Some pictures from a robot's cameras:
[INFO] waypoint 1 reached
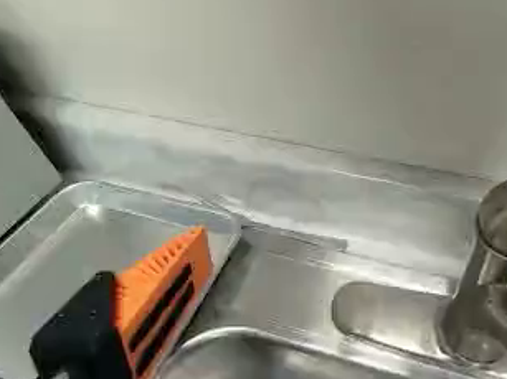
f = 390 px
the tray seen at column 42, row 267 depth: 50.0 cm.
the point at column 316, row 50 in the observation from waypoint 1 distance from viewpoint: 31.8 cm.
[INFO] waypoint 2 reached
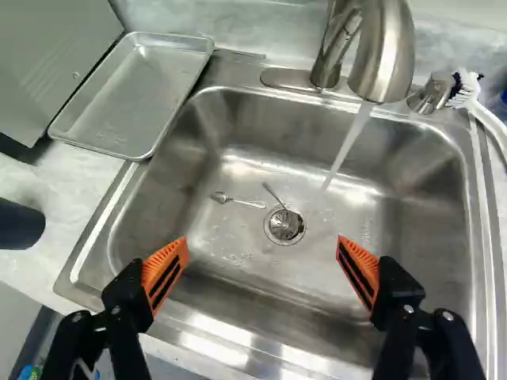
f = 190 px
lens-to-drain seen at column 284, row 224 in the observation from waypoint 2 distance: 51.4 cm.
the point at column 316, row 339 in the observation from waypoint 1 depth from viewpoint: 37.6 cm.
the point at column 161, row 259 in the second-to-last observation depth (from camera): 16.6 cm.
